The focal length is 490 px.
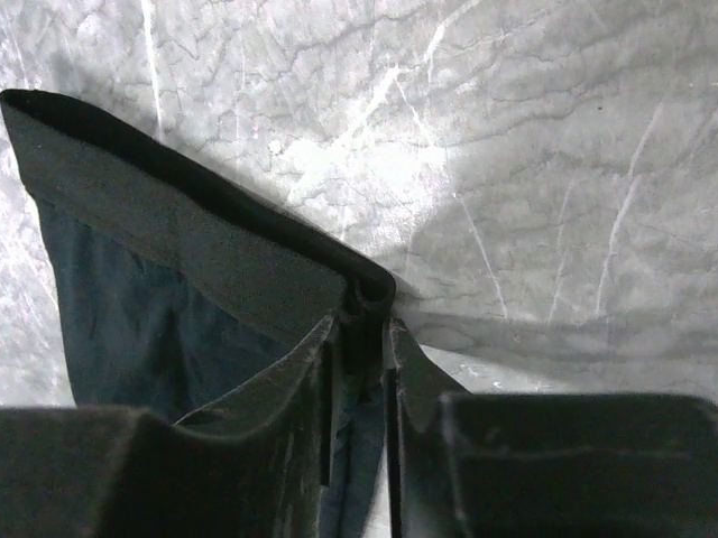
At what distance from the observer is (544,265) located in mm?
116

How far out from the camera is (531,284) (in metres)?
0.120

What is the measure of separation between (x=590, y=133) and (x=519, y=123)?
15 mm

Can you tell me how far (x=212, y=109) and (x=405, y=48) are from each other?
6.9cm

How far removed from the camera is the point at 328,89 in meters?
0.124

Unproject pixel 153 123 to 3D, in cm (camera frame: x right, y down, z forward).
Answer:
(-7.0, -4.9, 16.8)

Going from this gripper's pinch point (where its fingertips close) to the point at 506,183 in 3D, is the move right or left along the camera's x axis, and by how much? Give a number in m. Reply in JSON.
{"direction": "right", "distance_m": 0.032}

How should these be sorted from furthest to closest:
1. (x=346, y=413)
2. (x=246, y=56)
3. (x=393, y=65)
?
1. (x=346, y=413)
2. (x=246, y=56)
3. (x=393, y=65)

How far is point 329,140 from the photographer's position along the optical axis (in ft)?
0.434

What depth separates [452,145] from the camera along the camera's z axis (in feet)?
0.373

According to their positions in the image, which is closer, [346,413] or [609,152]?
[609,152]

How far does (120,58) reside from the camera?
0.161m

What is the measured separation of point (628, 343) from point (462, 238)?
0.047 m

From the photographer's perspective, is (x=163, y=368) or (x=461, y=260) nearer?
(x=461, y=260)

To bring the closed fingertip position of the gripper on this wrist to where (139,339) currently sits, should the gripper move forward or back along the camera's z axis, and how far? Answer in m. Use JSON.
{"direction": "forward", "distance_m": 0.081}

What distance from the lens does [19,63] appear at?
193mm

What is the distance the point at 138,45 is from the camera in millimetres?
153

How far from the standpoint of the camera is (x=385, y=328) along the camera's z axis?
0.436 feet

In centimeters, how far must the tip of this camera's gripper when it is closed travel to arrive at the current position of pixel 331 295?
1.5

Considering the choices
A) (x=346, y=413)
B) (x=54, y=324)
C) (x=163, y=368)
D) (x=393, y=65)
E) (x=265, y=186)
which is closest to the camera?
(x=393, y=65)

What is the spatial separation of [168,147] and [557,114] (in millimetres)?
128

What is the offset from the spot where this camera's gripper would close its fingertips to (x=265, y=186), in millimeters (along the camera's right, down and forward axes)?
(-31, -44, 4)

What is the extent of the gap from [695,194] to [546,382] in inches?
2.49

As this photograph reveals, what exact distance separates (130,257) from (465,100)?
0.157 m

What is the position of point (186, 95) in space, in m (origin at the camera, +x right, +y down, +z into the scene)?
(-0.053, -0.054, 0.153)

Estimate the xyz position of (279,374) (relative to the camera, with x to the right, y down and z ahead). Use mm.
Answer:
(-16, 21, 99)

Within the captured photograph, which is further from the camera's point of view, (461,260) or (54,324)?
(54,324)
